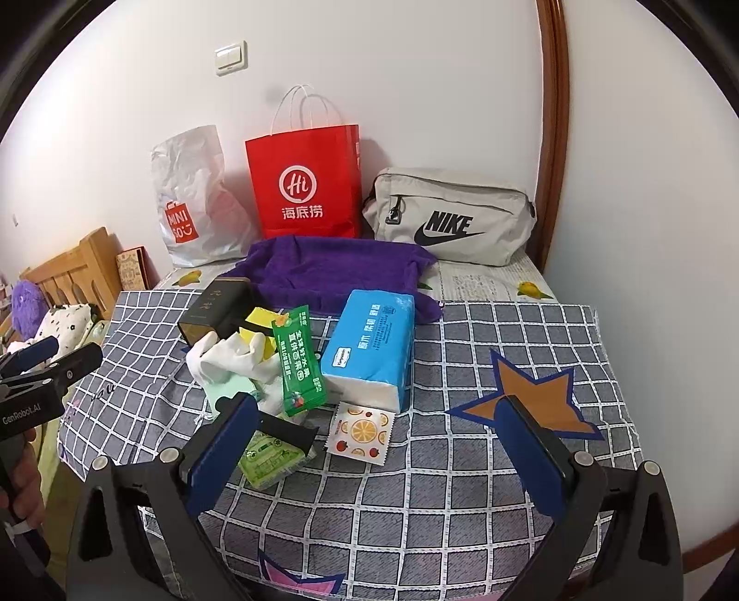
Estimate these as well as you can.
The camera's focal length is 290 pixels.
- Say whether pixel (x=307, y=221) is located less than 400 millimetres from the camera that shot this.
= Nope.
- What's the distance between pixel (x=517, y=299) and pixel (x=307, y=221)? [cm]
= 45.8
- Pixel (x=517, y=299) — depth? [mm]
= 458
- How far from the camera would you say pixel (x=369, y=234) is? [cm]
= 66.1
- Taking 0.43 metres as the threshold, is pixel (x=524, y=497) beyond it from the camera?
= Nope.
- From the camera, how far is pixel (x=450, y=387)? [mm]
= 327
